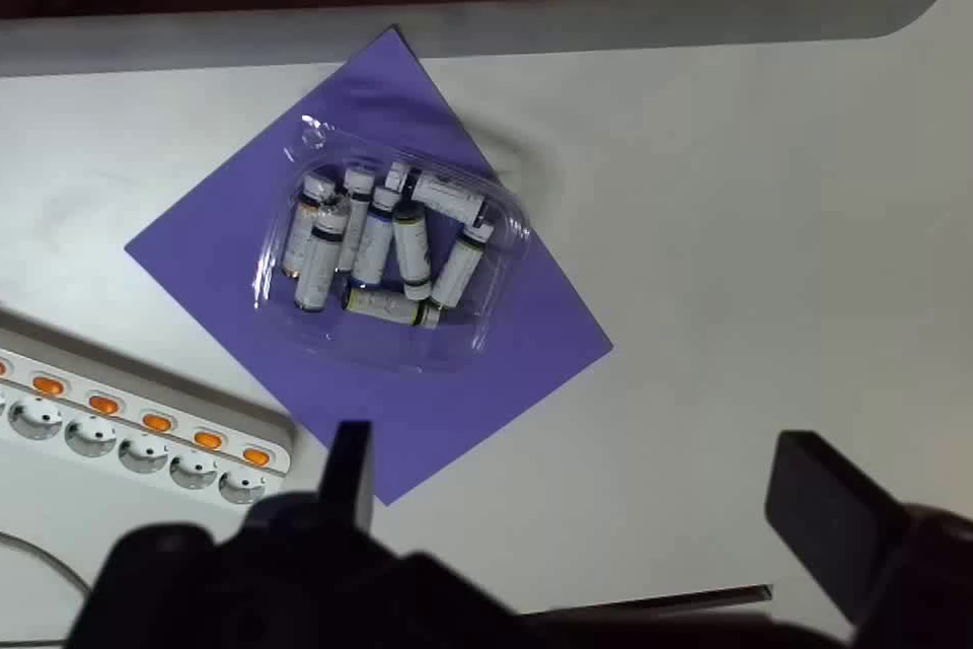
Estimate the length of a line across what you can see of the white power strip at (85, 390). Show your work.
Actual size ~ 9.2 cm
Opposite edges: (62, 457), (100, 349)
Size in the image = sqrt((100 - 62)**2 + (457 - 349)**2) = 114 px
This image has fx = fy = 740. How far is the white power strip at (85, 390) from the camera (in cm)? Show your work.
Depth = focal length * actual size / size in the image = 740 * 9.2 / 114 = 59.7 cm
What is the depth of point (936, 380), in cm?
73.9
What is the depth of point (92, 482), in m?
0.654
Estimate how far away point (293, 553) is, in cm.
10.7
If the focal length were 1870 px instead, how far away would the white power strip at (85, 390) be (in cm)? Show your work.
Depth = focal length * actual size / size in the image = 1870 * 9.2 / 114 = 150.9 cm
